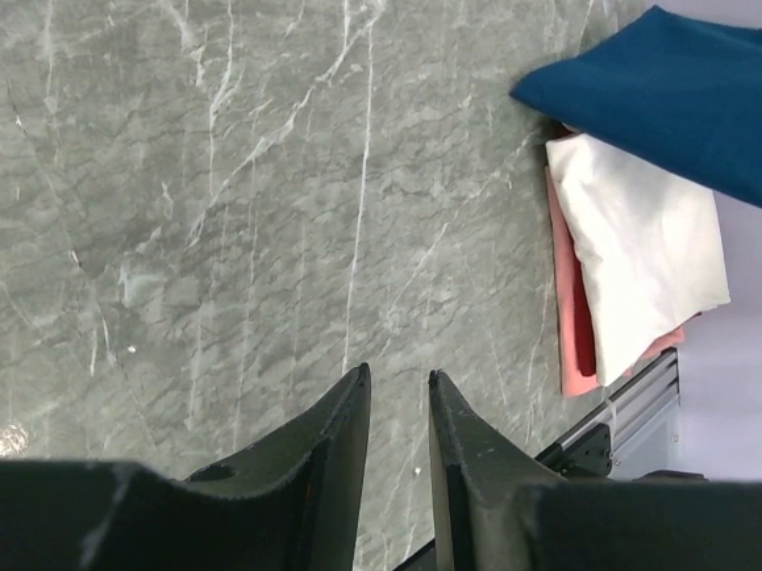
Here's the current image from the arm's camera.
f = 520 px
forward gap from the jaw tips along the approach axis to the blue cloth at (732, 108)	284 millimetres.
end effector lateral offset to the blue cloth	Right by 235 millimetres.
